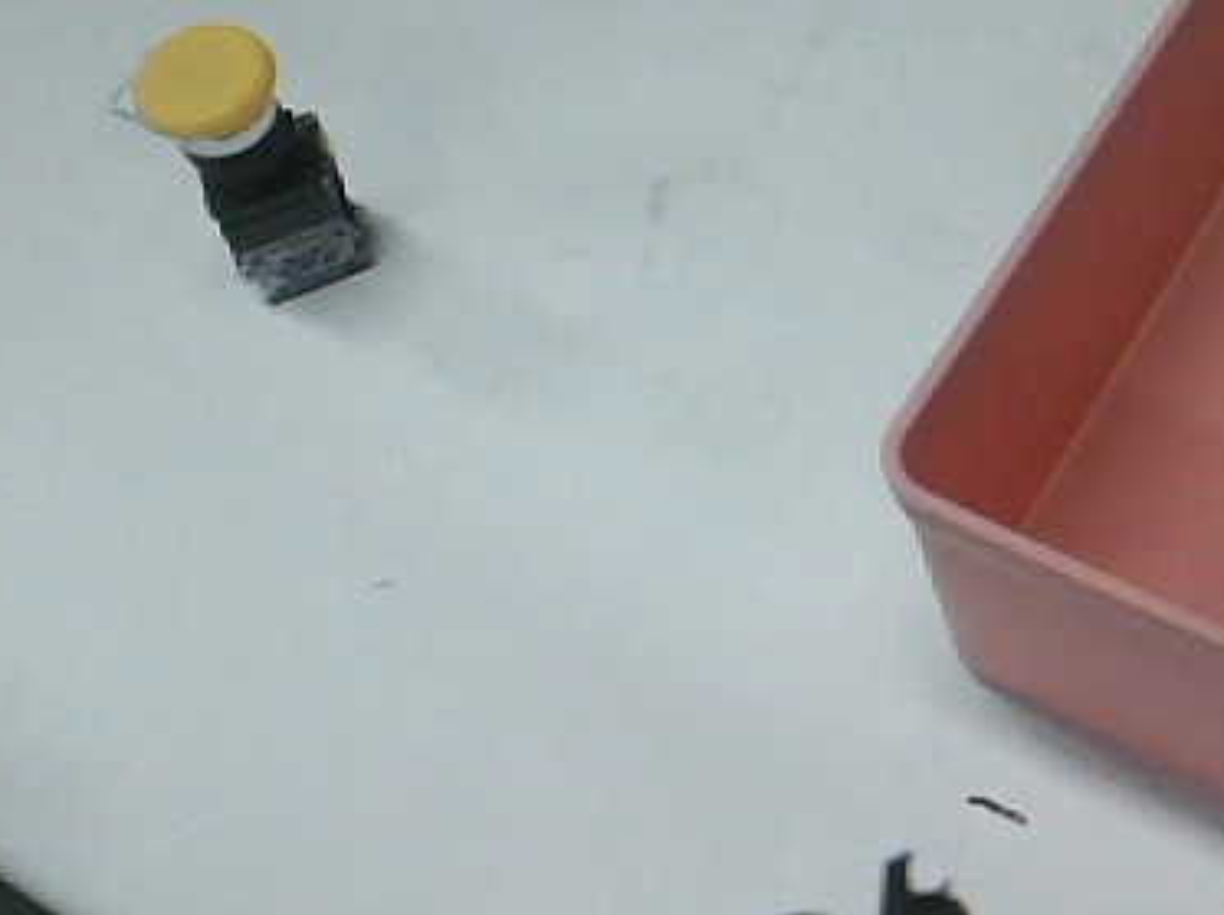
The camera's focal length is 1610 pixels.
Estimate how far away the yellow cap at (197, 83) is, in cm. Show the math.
Real size ≈ 3.7 cm
Edges: (136, 83), (274, 83)
Size in the image = 274 - 136 = 138 px
Distance from the camera = focal length · real size / size in the image = 1610 · 3.7 / 138 = 43.2 cm
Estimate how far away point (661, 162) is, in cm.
49.7
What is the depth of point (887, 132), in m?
0.494
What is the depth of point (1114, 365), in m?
0.441
